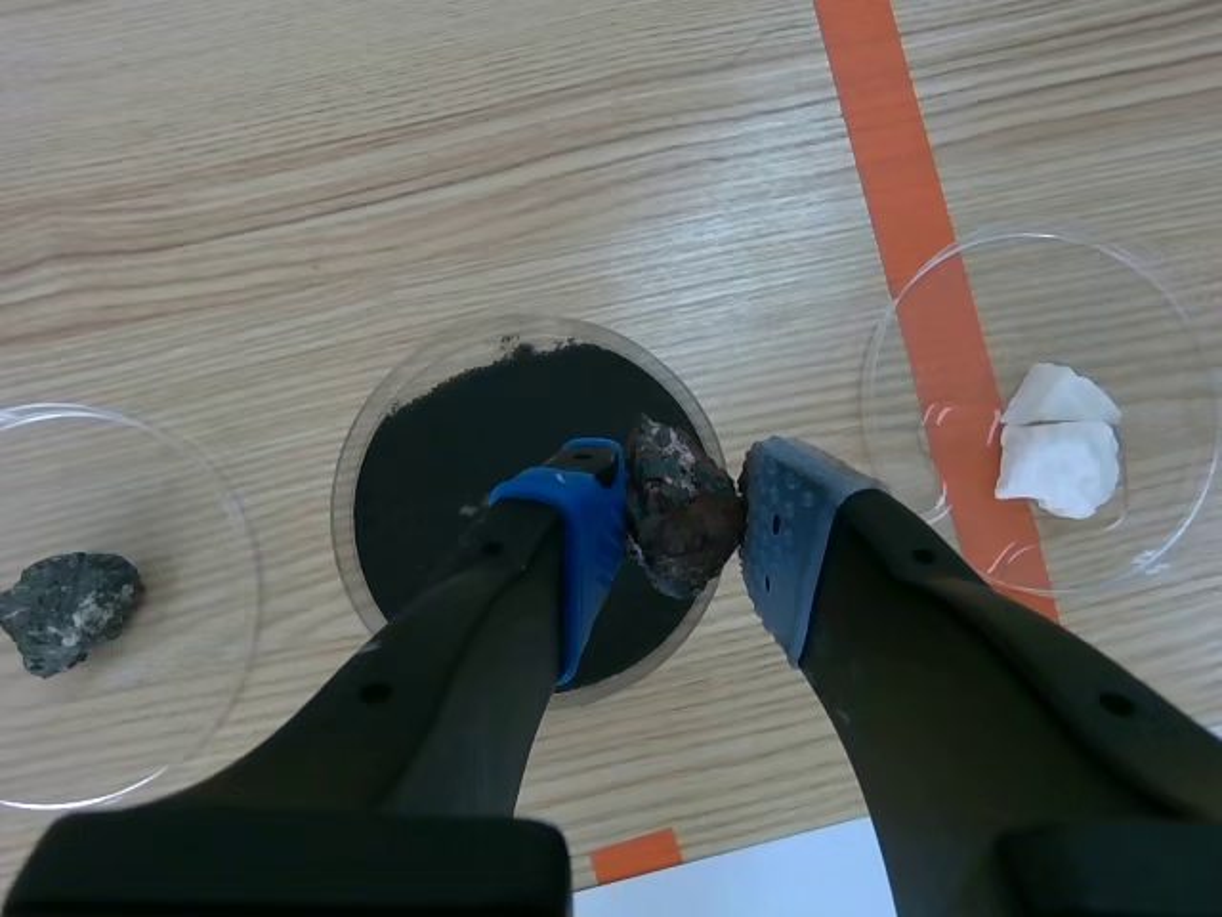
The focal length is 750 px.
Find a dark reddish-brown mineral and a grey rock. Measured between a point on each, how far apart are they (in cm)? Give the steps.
Dark reddish-brown mineral: at (682, 507), depth ≈ 13.9 cm
Grey rock: at (69, 608), depth ≈ 16.2 cm
Offset in the image plane ≈ 13.4 cm
Depth offset = 16.2 - 13.9 = 2.3 cm
Distance = √(offset in the image plane² + depth offset²) = √(13.4² + 2.3²) = 13.6 cm
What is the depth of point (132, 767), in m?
0.174
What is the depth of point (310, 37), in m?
0.199
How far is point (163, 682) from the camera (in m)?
0.177
